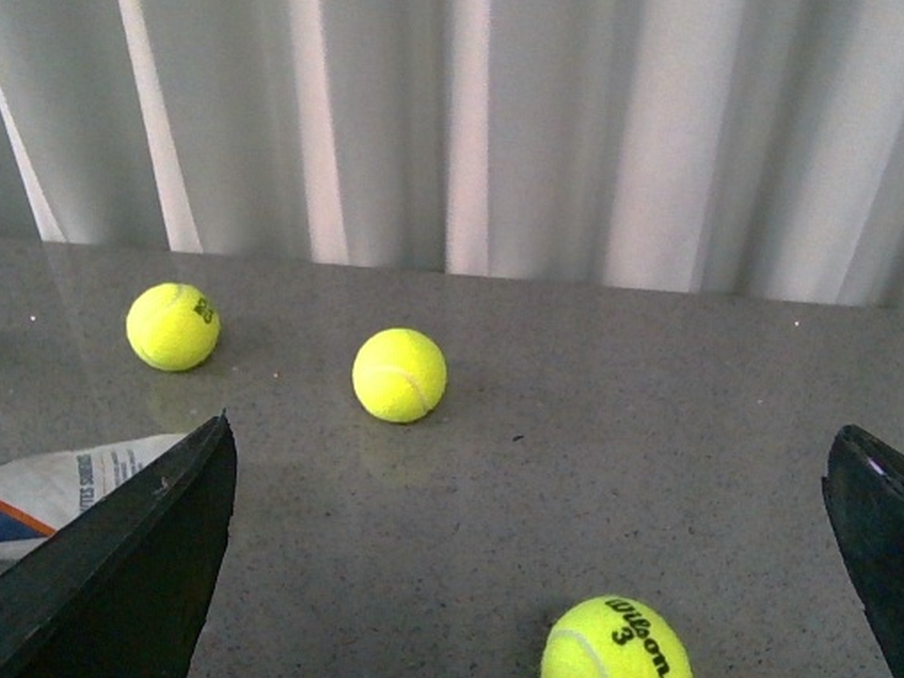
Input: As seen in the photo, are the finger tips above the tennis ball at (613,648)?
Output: yes
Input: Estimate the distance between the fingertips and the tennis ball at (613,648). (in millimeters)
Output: 252 mm
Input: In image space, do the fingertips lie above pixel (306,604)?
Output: yes
